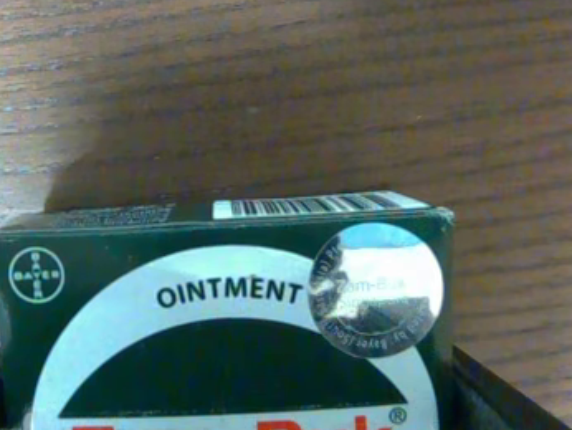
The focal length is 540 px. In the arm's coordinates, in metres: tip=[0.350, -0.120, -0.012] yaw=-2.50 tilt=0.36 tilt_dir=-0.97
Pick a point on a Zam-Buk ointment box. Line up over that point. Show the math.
Zam-Buk ointment box: pixel (215, 298)
Going straight down, the gripper lands at: (225, 378)
Error right in the image ~ -0.001 m
Error up in the image ~ 0.022 m
Image right, in the arm's axes = (cos(yaw), sin(yaw)) = (cos(-2.50), sin(-2.50)) = (-0.801, -0.598)
Image up, in the arm's axes = (-sin(yaw), cos(yaw)) = (0.598, -0.801)
Move = error right * image right + error up * image up = -0.001 * (-0.801, -0.598) + 0.022 * (0.598, -0.801) = (0.014, -0.017) m
New position = tip + move = (0.350, -0.120) + (0.014, -0.017) = (0.364, -0.137) m
Length of the move = sqrt(0.014**2 + (-0.017)**2) = 0.022 m
Lined up to begin with (within 0.02 m)? 0.022 >= 0.02, so no
